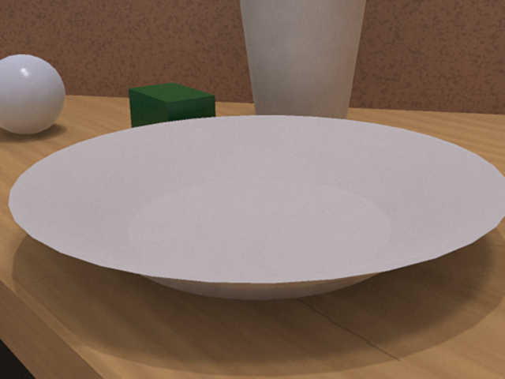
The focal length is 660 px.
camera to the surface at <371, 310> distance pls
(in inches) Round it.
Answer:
7 inches
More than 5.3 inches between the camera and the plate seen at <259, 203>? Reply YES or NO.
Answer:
YES
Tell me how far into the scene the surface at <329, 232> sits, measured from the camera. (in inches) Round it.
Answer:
9 inches
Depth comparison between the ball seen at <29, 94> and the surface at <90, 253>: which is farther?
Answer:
the ball seen at <29, 94>
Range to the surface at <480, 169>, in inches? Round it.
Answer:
9 inches
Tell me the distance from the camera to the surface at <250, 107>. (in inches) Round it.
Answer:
16 inches
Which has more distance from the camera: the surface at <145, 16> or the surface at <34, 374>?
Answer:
the surface at <145, 16>
